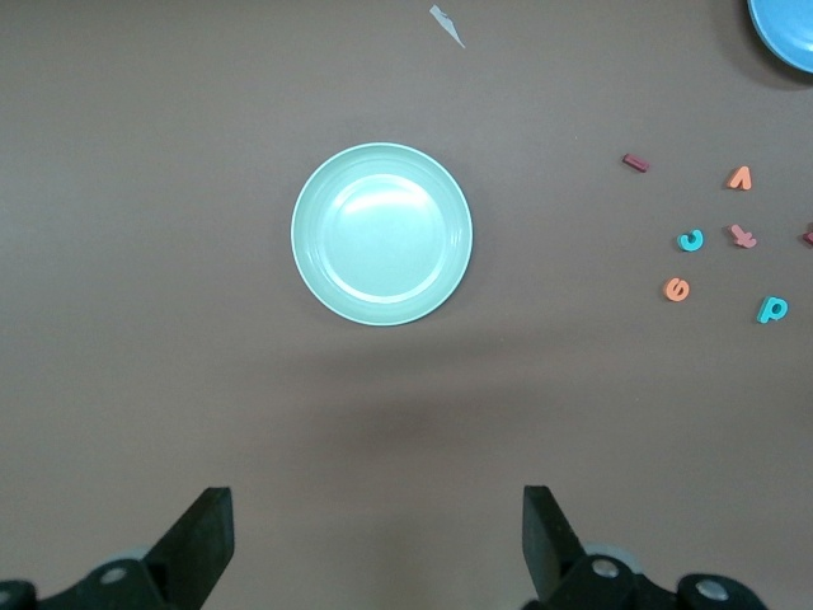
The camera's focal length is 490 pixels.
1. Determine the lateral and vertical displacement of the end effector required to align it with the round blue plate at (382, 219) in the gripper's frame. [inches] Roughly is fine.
Move the gripper 1 in to the left and 5 in up.
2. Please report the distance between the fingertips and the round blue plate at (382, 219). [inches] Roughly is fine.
Looks like 17 in.
